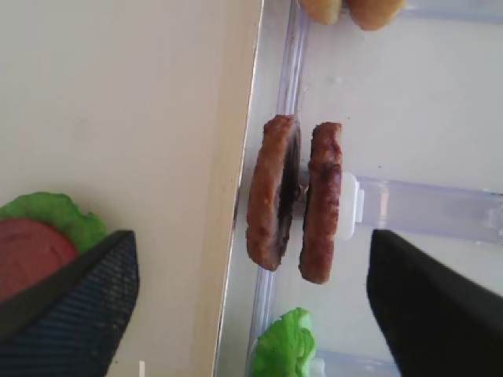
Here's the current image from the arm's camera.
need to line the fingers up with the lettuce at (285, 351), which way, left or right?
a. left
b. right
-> b
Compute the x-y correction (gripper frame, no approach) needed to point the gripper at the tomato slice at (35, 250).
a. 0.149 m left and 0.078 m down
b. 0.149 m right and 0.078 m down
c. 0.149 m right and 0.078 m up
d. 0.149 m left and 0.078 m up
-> a
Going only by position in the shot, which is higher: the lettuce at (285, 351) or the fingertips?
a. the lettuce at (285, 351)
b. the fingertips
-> b
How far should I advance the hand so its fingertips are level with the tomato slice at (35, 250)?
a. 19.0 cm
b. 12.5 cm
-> b
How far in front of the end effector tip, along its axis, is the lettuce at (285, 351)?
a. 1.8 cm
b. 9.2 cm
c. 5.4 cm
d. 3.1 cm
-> b
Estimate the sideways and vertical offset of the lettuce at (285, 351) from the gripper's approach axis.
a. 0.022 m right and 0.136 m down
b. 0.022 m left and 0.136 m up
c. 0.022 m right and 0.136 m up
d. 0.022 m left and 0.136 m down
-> a
